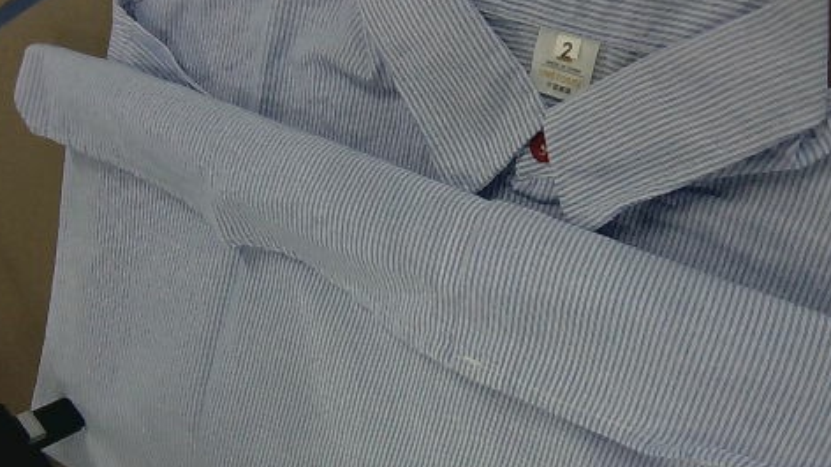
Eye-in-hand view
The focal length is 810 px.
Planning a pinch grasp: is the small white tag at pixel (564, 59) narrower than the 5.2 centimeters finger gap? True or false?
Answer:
True.
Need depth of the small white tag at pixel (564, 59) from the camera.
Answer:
30.6 centimeters.
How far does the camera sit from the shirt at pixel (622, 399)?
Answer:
30.1 centimeters.
